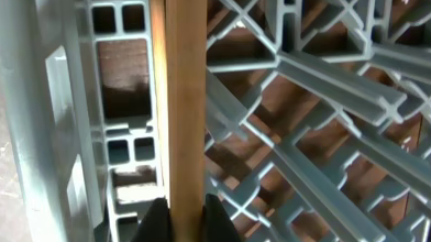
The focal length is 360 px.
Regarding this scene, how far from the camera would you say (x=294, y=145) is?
20.1 centimetres

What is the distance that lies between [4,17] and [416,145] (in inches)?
9.80

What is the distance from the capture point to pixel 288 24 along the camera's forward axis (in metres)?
0.180

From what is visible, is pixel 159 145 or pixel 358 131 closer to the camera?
pixel 159 145

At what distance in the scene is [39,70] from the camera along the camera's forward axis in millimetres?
83

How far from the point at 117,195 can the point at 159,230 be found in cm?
13.7

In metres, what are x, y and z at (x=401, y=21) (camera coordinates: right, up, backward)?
(0.098, 0.053, -0.196)

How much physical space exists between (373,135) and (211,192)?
3.91 inches

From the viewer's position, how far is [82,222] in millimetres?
122

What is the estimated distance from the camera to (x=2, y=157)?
0.183 meters

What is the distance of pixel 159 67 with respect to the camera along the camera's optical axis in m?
0.165

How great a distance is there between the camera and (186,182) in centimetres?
8.5

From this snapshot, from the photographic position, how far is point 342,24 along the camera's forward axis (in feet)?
0.640

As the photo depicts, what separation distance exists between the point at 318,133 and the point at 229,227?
0.159 metres

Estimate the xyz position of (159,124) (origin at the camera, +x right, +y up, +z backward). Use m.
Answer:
(-0.029, -0.001, -0.183)

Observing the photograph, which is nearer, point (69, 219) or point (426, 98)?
point (69, 219)

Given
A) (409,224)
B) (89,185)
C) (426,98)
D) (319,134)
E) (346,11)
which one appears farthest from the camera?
(409,224)
